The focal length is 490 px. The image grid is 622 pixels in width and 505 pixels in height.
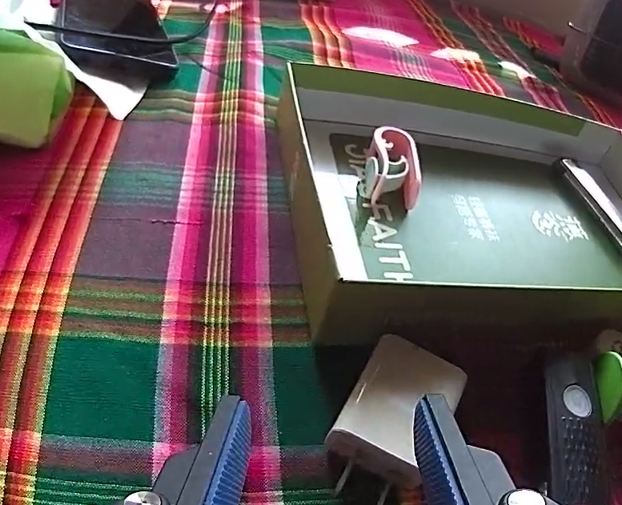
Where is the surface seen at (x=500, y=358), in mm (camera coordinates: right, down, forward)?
(76, 42, 184)

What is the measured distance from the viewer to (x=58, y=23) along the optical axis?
24.4cm

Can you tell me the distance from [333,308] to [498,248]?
0.11 meters

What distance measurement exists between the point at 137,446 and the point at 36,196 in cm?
12.3

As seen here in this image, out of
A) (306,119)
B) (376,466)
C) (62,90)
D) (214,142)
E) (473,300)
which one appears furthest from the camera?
(306,119)

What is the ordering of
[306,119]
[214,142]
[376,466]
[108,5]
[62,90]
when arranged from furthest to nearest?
[108,5], [306,119], [214,142], [62,90], [376,466]

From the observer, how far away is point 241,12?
0.37 m

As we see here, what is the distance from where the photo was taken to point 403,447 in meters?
0.13

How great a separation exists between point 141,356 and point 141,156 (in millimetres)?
108

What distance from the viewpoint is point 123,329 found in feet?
0.53

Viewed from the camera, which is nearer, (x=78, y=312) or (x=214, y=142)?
(x=78, y=312)

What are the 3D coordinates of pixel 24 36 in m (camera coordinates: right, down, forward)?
(-0.129, -0.099, 0.180)

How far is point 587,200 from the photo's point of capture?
270 mm

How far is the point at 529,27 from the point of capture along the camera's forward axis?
561 mm

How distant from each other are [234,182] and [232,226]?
0.03 m

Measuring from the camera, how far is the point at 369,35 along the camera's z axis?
38.4 cm

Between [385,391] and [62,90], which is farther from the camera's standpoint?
[62,90]

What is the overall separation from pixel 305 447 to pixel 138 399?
56 mm

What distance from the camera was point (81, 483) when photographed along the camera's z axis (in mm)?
123

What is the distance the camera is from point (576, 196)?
28.0 cm

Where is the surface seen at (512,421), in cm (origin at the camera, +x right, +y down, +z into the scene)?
(7.5, 6.3, 16.6)

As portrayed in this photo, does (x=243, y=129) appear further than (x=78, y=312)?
Yes

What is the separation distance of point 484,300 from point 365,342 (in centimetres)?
4.4
